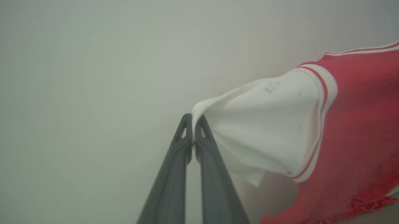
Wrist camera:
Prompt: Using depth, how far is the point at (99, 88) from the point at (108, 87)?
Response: ~1.6 centimetres

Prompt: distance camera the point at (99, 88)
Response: ~29.4 centimetres

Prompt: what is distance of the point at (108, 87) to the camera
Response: ~29.9 centimetres

